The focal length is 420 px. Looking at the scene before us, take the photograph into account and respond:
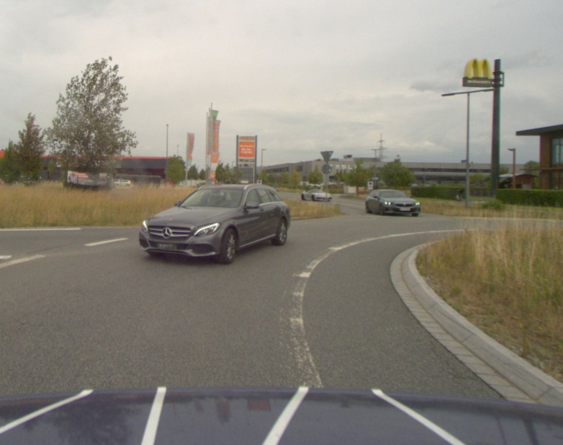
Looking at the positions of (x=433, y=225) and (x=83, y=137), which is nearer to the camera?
(x=433, y=225)

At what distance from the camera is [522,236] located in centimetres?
1264

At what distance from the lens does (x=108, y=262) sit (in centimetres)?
796

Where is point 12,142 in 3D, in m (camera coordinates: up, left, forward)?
(7.96, 27.41, 36.85)

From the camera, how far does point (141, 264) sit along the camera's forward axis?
25.7 ft

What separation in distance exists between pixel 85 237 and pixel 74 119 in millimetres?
19330

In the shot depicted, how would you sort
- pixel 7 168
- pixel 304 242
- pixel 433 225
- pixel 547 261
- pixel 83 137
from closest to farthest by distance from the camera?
pixel 547 261 → pixel 304 242 → pixel 433 225 → pixel 83 137 → pixel 7 168

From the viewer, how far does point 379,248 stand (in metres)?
11.3

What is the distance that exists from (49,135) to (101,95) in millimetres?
5429

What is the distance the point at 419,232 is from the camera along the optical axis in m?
15.8

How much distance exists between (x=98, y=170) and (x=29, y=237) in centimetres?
2074

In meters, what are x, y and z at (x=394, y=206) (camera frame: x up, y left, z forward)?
(0.97, -5.67, 25.79)

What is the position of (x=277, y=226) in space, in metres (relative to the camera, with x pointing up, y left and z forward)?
(-0.08, 0.22, 10.12)

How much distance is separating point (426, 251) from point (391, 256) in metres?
1.27

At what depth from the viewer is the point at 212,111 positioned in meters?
40.7

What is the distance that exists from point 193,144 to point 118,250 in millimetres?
58711

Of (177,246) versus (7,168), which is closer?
(177,246)

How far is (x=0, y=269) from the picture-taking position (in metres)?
6.80

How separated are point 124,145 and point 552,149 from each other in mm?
58666

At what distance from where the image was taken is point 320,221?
1924 cm

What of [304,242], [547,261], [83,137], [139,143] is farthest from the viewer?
[139,143]

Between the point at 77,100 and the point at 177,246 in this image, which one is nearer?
the point at 177,246

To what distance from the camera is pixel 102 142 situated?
89.7 feet
